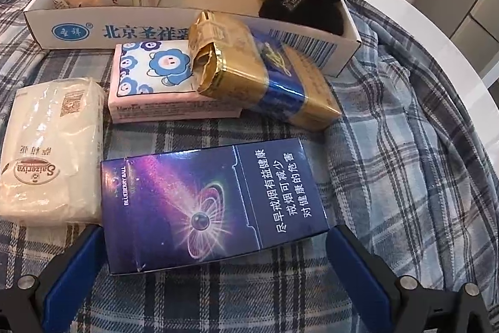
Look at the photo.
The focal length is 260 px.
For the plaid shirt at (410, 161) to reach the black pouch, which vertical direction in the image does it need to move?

up

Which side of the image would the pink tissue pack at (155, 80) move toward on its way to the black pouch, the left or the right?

right

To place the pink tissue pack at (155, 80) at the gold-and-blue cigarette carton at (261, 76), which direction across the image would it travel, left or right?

right

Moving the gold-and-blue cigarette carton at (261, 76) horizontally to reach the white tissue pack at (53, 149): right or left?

left

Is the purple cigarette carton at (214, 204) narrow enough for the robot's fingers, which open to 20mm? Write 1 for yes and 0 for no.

0

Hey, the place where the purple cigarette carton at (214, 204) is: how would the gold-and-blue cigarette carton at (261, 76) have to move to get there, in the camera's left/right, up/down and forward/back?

left: 21mm / down: 54mm / back: 7mm

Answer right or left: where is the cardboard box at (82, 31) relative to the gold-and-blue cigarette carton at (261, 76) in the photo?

left

